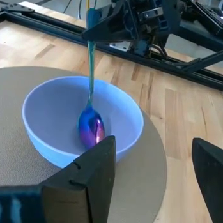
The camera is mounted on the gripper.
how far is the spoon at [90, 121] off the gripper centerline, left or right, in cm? Looks like 7.8 centimetres to the left.
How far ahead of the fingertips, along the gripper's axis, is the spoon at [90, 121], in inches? About 6.8 inches, forward only.
